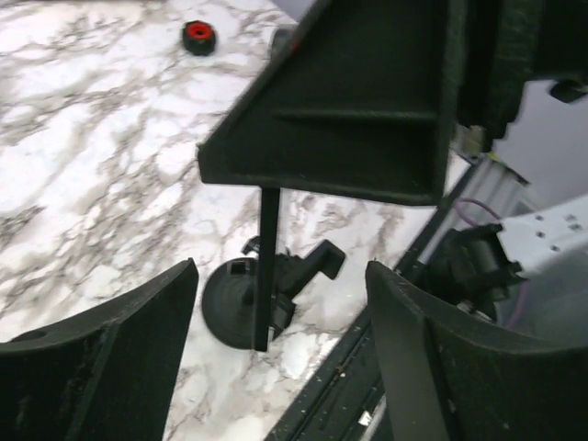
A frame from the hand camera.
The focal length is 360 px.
- Want the red-and-black knob closer to the image centre? Push it from which side, right or left?
= left
- Suppose the planner mirrors the frame horizontally. Which side, left or right, holds the red-and-black knob?
= right
